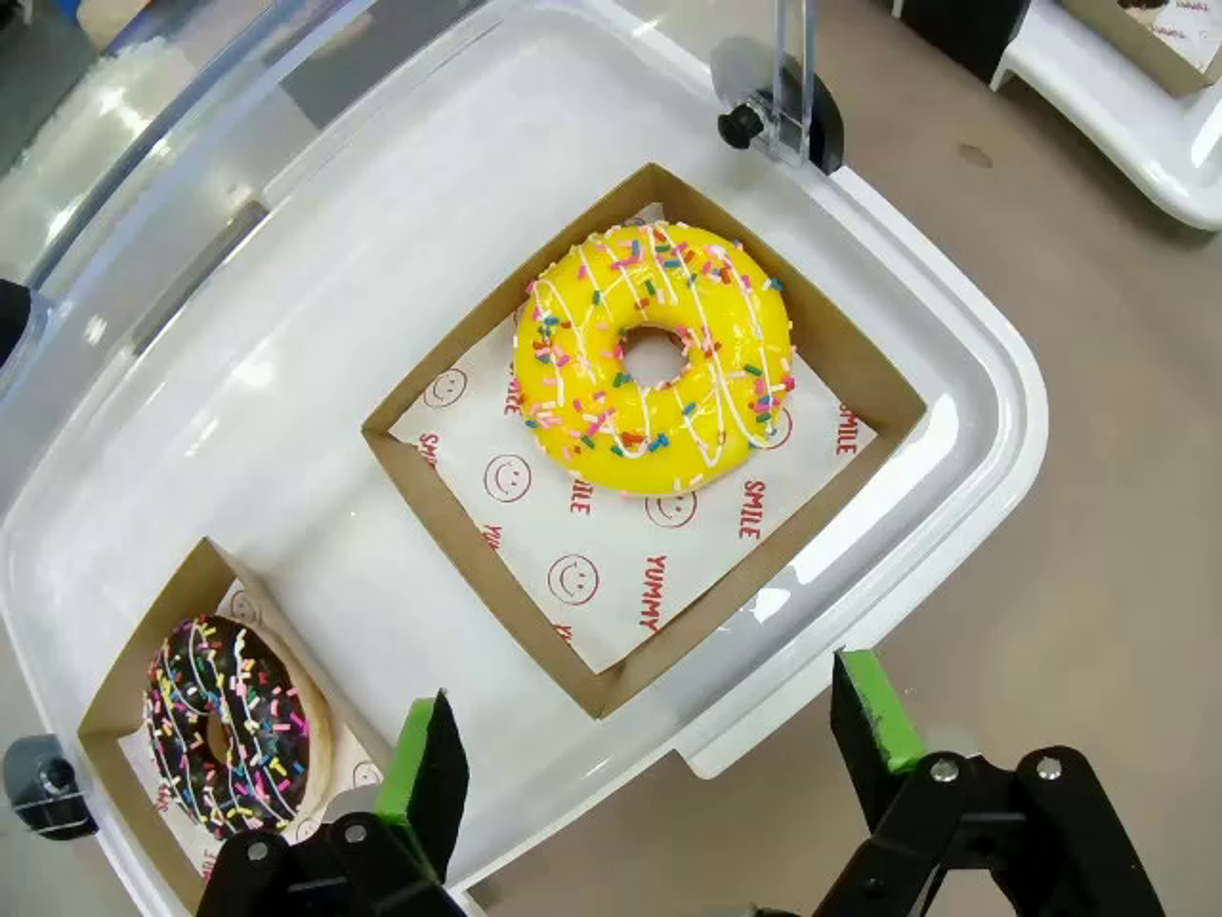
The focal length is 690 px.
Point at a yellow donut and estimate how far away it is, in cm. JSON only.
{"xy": [621, 434], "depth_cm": 21.4}
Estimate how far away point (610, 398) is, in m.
0.216
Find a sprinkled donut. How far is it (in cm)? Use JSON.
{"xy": [222, 677], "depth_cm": 22.3}
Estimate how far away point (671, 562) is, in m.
0.238
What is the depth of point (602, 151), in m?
0.267
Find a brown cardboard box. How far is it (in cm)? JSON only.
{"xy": [837, 352], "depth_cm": 22.4}
